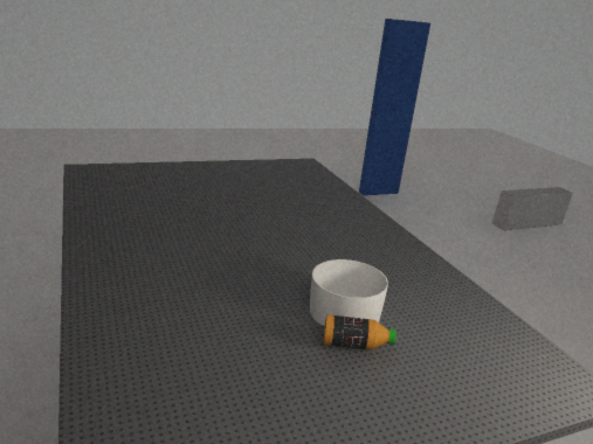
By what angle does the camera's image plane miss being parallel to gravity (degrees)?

~24°

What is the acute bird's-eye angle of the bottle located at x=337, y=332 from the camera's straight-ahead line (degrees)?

~88°

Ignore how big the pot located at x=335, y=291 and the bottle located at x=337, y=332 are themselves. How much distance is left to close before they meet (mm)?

~8 millimetres

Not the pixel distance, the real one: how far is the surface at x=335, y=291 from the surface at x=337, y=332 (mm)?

~226 millimetres

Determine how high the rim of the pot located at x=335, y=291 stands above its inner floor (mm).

~87 millimetres

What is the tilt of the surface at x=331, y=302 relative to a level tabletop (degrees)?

~89°

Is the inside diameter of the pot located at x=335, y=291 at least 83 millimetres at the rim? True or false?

true

